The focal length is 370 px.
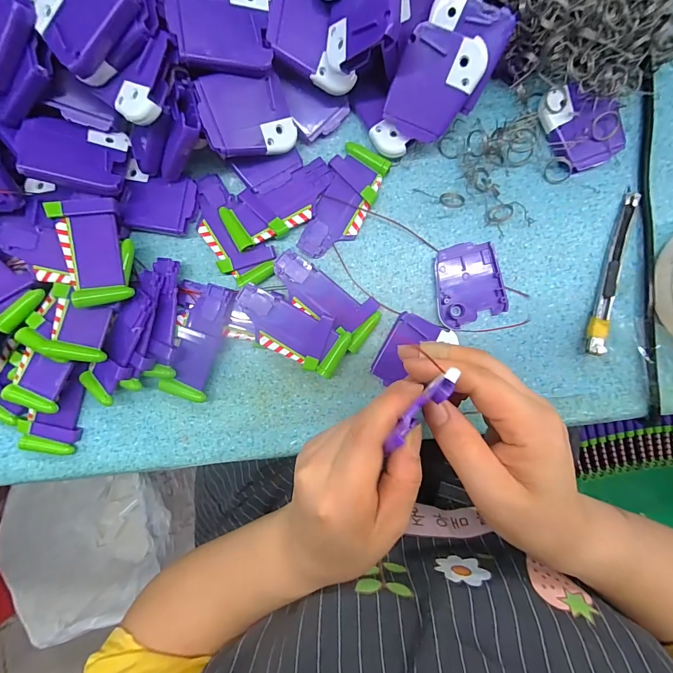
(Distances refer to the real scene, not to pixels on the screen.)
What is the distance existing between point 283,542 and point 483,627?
0.397ft

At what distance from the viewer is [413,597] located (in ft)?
0.74

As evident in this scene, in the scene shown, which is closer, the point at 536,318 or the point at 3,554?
the point at 536,318

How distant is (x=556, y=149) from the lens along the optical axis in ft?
0.91

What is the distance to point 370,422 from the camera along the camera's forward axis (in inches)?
7.22

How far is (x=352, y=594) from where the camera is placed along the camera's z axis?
230mm

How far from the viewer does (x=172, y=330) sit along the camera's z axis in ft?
0.92

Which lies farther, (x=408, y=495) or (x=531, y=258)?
(x=531, y=258)

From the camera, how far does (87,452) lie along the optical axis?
300 millimetres

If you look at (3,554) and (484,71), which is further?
(3,554)

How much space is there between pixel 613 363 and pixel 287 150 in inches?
11.83

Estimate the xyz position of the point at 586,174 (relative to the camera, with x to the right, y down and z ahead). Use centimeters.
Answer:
(19.3, -12.5, 28.4)

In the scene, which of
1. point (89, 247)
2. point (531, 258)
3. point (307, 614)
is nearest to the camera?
point (307, 614)

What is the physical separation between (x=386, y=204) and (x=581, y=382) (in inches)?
8.26

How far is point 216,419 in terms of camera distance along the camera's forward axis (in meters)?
0.30

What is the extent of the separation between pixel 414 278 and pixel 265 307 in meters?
0.12

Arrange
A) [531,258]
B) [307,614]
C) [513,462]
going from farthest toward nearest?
[531,258], [307,614], [513,462]

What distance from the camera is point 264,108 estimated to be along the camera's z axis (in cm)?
25.2

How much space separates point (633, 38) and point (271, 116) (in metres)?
0.24

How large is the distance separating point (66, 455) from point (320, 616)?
23.4 centimetres

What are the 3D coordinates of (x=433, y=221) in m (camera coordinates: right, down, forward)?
(0.076, -0.090, 0.290)

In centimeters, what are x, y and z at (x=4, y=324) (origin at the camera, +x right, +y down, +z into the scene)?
(-23.4, -0.8, 25.9)

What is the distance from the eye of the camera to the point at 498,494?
0.629 feet
